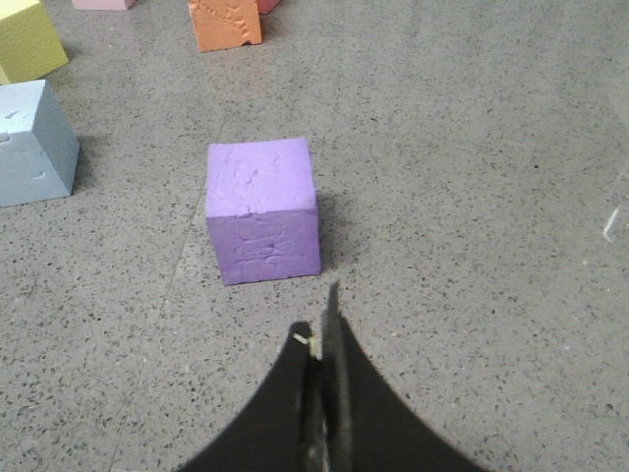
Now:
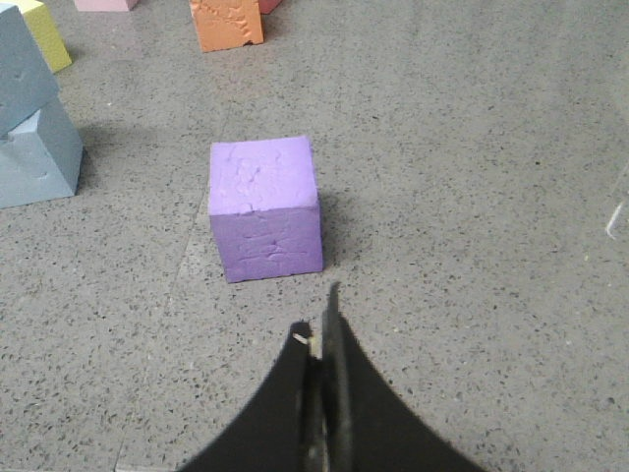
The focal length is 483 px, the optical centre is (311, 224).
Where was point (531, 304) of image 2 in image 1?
[529, 309]
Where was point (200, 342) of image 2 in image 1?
[197, 345]
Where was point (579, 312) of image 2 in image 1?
[577, 317]
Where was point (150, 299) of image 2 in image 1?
[146, 301]
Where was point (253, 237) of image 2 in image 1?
[250, 239]
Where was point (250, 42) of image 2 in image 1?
[248, 43]
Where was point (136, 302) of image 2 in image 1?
[131, 304]
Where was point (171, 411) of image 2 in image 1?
[166, 415]
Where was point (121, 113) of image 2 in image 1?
[118, 113]
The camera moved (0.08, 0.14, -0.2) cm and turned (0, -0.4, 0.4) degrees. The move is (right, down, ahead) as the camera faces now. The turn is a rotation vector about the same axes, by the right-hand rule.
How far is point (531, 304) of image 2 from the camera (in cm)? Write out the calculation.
Same point in image 1: (529, 309)
Lens distortion: small
With the camera's turn undone = (529, 309) rotated by (0, 0.4, -0.4) degrees = (534, 308)
Shift in y = 308 - 304 = 4 px, too small to triangulate
Depth: about 27.1 cm
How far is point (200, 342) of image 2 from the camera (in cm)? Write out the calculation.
Same point in image 1: (197, 345)
Lens distortion: small
With the camera's turn undone = (197, 345) rotated by (0, 0.4, -0.4) degrees = (201, 346)
Shift in y = 346 - 342 = 4 px, too small to triangulate
Depth: about 26.6 cm
